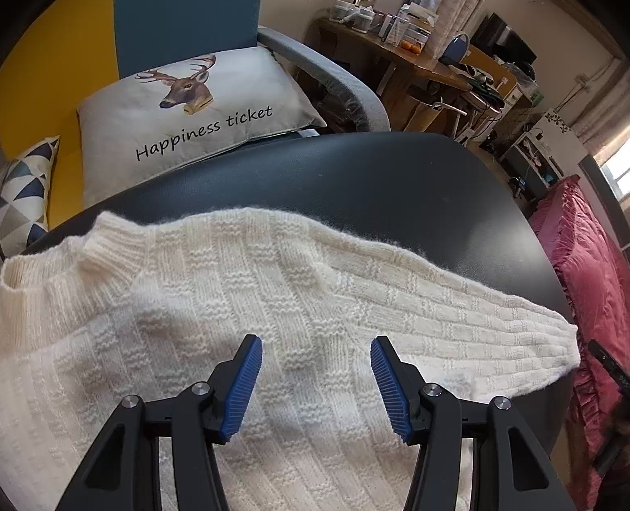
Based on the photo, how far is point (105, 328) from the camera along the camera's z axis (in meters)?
0.115

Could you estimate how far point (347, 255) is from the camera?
0.182m

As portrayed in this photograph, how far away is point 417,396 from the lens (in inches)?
2.79

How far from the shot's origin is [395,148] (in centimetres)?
30.4

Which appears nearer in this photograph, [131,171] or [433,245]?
[433,245]

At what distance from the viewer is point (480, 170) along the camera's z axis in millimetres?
369

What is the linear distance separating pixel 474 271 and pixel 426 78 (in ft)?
2.459

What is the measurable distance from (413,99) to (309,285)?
3.112 feet

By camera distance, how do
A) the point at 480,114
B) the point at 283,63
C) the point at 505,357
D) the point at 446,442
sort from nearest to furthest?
the point at 446,442, the point at 505,357, the point at 283,63, the point at 480,114

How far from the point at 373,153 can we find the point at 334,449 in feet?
0.978

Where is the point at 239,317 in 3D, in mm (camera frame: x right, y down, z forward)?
(-46, 37, 144)

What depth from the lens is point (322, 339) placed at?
0.498 feet

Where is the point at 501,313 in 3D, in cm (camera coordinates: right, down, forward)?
(20.5, 6.0, 21.5)

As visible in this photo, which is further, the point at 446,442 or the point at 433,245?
the point at 433,245

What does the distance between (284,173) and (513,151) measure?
8.402 ft

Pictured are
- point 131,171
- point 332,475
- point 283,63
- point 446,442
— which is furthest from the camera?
point 283,63

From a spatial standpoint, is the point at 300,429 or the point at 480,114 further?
the point at 480,114

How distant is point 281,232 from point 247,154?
0.361ft

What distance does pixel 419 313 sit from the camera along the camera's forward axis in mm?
184

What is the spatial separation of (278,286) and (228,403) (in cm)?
9.6

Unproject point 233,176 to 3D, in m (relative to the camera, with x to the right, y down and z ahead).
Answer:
(-0.074, -0.072, 0.213)

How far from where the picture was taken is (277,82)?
0.456m

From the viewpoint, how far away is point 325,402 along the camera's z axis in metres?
0.134
